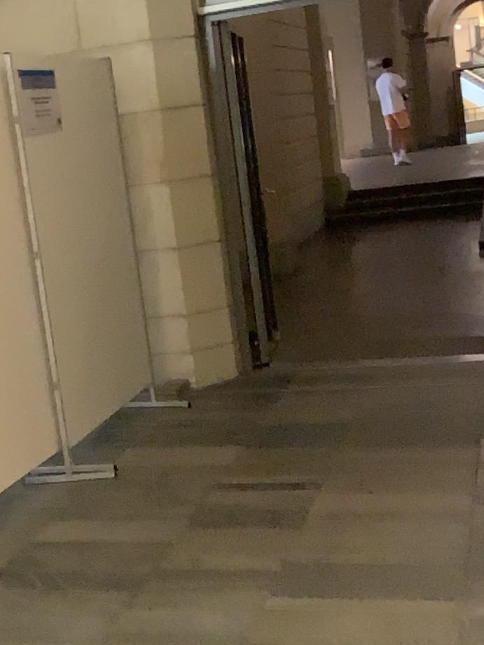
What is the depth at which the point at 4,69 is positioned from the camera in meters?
4.66

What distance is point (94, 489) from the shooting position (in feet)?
15.9

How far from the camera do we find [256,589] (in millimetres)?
3686

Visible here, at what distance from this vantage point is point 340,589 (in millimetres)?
3625
